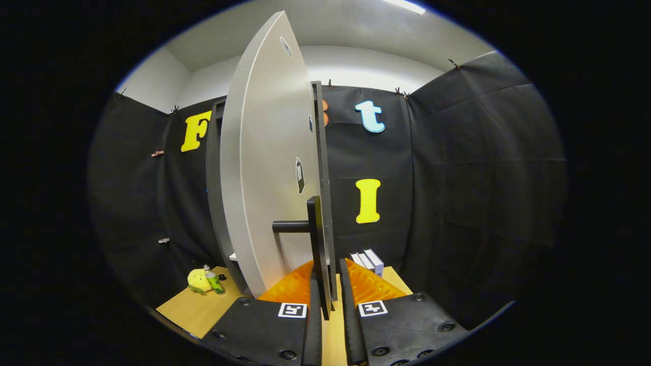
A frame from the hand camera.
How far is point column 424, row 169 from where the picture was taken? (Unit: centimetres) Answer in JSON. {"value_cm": 85.6}
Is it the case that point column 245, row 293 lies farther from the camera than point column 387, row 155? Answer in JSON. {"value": false}
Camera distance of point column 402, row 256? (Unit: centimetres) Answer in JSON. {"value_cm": 99.2}
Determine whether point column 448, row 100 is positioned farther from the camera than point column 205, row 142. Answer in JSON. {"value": false}
